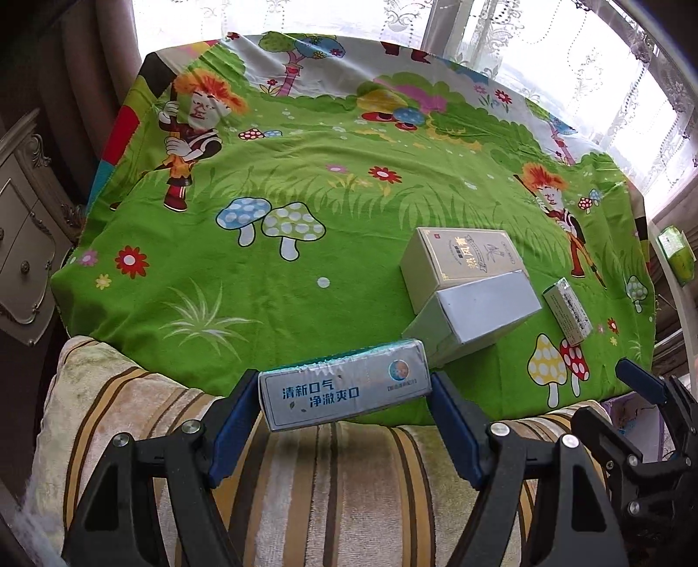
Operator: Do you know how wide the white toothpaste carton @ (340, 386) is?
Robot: 26 millimeters
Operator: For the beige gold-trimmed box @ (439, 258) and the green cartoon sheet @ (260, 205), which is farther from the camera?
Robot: the green cartoon sheet
